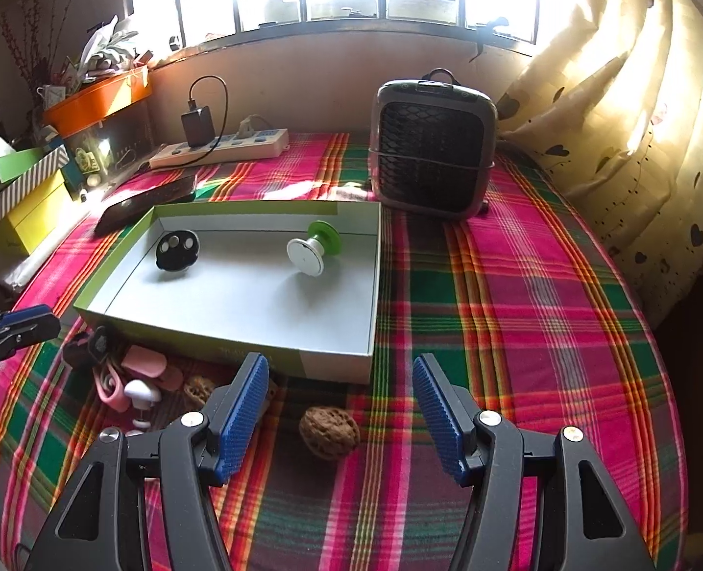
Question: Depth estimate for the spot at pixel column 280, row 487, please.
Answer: about 13 centimetres

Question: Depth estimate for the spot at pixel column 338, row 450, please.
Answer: about 13 centimetres

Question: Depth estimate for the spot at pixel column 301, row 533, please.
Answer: about 12 centimetres

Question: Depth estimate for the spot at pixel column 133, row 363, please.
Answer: about 16 centimetres

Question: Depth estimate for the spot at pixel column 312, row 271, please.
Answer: about 23 centimetres

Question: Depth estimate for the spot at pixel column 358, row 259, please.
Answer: about 25 centimetres

